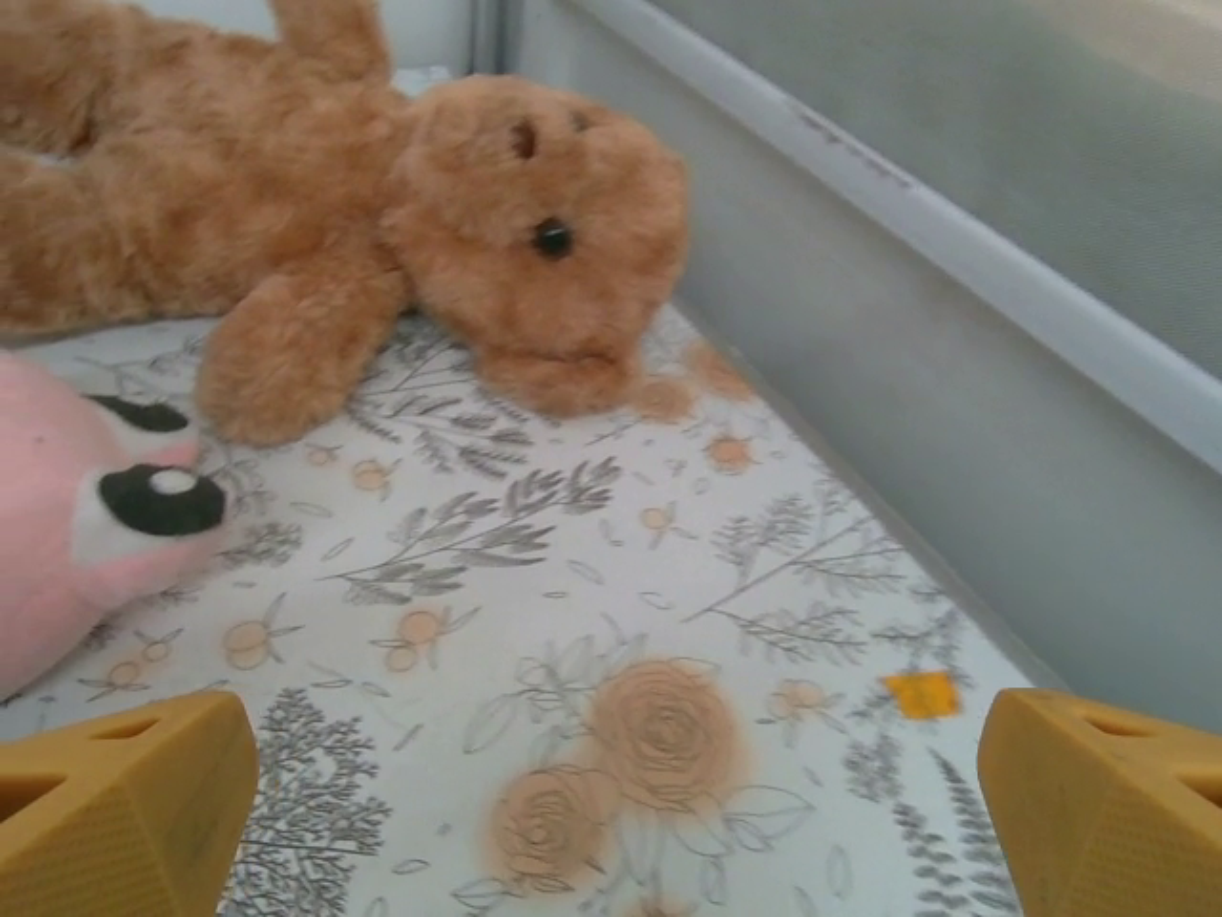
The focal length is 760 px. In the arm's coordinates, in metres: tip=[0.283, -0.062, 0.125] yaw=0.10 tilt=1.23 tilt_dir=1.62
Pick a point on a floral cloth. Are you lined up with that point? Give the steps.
Floral cloth: at (604, 667)
Where the gripper would land if lowered vertically: below the picture
Error right in the picture ≈ 0.013 m
Error up in the picture ≈ 0.071 m
Picture right, in the arm's axes = (cos(yaw), sin(yaw)) = (cos(0.10), sin(0.10)) = (0.995, 0.100)
Picture up, in the arm's axes = (-sin(yaw), cos(yaw)) = (-0.100, 0.995)
Move = error right × picture right + error up × picture up = 0.013 × (0.995, 0.100) + 0.071 × (-0.100, 0.995) = (0.006, 0.072) m
Goal = tip + move = (0.283, -0.062) + (0.006, 0.072) = (0.289, 0.010) m
Distance to move = √(0.006² + 0.072²) = 0.072 m
Lined up (within 0.02 m)? 0.072 ≥ 0.02, so no
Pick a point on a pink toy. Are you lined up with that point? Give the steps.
Pink toy: at (107, 516)
Where the gripper would land if lowered vertically: below the picture
Error right in the picture ≈ -0.106 m
Error up in the picture ≈ 0.065 m
Picture right, in the arm's axes = (cos(yaw), sin(yaw)) = (cos(0.10), sin(0.10)) = (0.995, 0.100)
Picture up, in the arm's axes = (-sin(yaw), cos(yaw)) = (-0.100, 0.995)
Move = error right × picture right + error up × picture up = -0.106 × (0.995, 0.100) + 0.065 × (-0.100, 0.995) = (-0.112, 0.054) m
Goal = tip + move = (0.283, -0.062) + (-0.112, 0.054) = (0.171, -0.008) m
Distance to move = √((-0.112)² + 0.054²) = 0.124 m
Lined up (within 0.02 m)? 0.124 ≥ 0.02, so no
